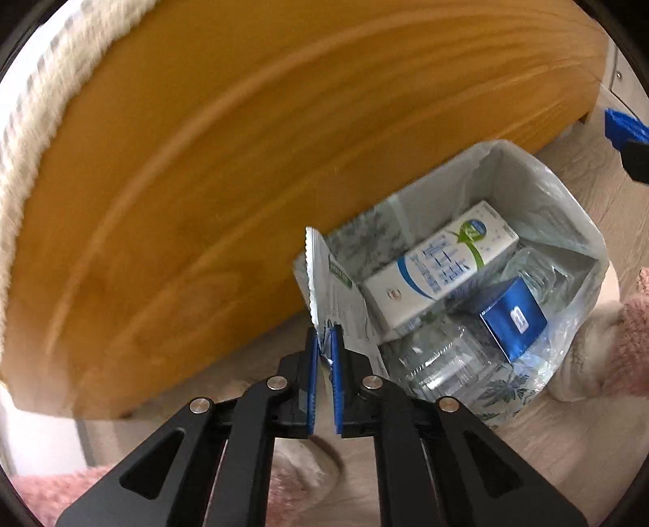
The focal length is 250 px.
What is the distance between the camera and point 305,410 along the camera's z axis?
69mm

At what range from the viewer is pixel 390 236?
9.95 inches

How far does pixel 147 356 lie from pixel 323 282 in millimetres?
286

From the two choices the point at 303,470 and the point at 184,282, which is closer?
the point at 184,282

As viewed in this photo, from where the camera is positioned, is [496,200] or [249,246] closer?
[249,246]

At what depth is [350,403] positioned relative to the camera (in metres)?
0.071

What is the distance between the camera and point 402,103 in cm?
13.2

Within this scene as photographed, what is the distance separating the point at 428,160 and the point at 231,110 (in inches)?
6.84

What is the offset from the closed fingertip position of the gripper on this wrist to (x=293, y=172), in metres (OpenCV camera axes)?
(-0.018, -0.099, 0.020)

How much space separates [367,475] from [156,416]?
45.7cm

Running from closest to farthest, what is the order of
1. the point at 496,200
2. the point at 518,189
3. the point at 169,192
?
1. the point at 169,192
2. the point at 518,189
3. the point at 496,200

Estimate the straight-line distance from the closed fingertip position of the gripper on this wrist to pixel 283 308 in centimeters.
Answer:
19.7

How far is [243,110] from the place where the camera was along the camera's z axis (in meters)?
0.100

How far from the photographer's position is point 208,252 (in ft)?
0.570

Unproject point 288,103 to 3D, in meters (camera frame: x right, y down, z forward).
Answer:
(-0.017, -0.088, 0.108)

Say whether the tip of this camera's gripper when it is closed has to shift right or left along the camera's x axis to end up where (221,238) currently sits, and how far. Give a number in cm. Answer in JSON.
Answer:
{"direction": "left", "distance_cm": 7.1}

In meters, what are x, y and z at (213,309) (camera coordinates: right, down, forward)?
(-0.113, 0.039, 0.244)

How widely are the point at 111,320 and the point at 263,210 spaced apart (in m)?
0.179

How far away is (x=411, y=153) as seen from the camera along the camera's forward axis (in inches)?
7.08

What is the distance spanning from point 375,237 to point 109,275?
0.238 m

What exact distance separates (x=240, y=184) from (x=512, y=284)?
0.232m

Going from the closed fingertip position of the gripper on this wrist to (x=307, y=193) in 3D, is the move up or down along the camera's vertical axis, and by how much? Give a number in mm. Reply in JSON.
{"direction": "up", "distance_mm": 91}

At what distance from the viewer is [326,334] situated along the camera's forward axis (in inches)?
4.65

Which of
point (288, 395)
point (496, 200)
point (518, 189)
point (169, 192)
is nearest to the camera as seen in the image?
point (288, 395)

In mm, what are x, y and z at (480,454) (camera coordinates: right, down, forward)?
(46, 52, 46)

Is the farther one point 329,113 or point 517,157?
point 517,157

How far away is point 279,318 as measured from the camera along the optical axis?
344 mm
